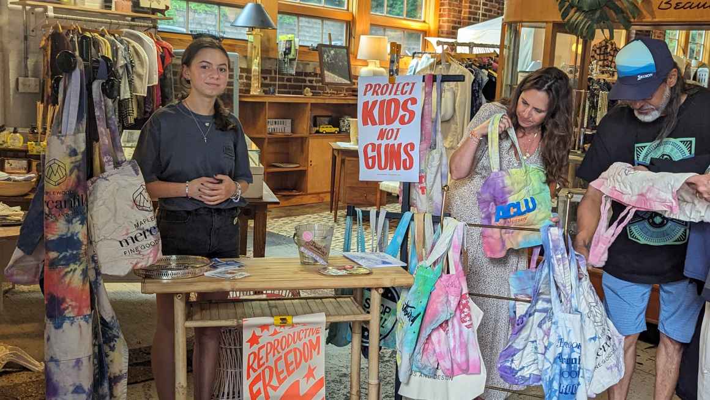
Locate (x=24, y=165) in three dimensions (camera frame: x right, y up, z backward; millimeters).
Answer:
(-1856, 192, -3936)

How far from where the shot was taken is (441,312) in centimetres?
227

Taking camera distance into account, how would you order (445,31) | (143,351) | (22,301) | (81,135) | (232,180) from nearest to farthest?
(81,135) < (232,180) < (143,351) < (22,301) < (445,31)

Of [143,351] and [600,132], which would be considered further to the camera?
[143,351]

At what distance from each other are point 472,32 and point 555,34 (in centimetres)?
416

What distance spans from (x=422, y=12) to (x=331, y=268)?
748 centimetres

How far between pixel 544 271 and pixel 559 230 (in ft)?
0.48

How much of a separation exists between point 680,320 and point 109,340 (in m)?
1.94

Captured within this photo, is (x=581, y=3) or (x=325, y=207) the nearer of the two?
(x=581, y=3)

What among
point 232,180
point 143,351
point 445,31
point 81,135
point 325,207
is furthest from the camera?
point 445,31

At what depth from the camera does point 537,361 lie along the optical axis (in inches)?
91.0

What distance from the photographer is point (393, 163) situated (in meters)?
2.43

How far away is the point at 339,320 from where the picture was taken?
2.30 meters

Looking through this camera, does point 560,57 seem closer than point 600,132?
No

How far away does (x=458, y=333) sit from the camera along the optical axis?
228cm

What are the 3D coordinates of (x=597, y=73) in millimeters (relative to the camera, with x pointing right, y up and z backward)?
(1548, 810, -4484)

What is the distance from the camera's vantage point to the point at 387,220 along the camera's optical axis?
2555 mm

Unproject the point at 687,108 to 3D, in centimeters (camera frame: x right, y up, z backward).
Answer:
(112, 31, -237)

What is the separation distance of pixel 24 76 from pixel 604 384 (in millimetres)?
5271

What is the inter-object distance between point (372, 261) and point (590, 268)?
6.50 feet

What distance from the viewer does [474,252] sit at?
2.54 metres

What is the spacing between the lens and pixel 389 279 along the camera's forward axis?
2.28 meters

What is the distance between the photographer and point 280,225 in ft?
22.0
